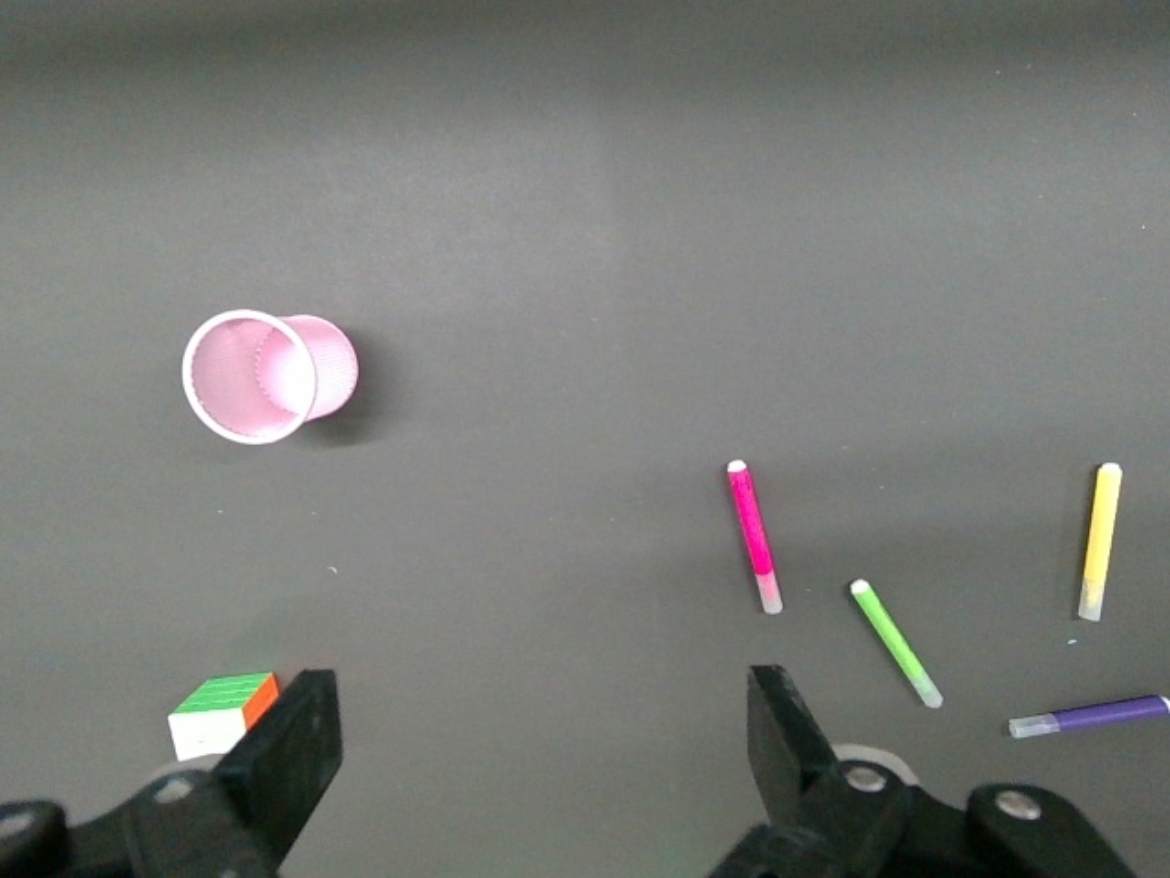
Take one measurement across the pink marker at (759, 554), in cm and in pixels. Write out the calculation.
Physical span ≈ 13.5 cm
Opposite edges: (735, 462), (776, 614)
Apparent span = √((776 − 735)² + (614 − 462)²) = 157 px
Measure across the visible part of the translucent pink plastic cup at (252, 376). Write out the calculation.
Physical span ≈ 11.7 cm
Opposite edges: (183, 376), (355, 376)
Apparent span = 355 − 183 = 172 px
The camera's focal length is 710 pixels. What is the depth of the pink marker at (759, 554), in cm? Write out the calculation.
Distance from the camera = focal length × physical span ÷ apparent span = 710 × 13.5 ÷ 157 = 61.1 cm
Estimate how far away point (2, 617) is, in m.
0.612
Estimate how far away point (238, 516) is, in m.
0.593
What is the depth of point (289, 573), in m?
0.601
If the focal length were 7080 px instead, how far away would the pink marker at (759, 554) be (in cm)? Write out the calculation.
Distance from the camera = focal length × physical span ÷ apparent span = 7080 × 13.5 ÷ 157 = 608.8 cm
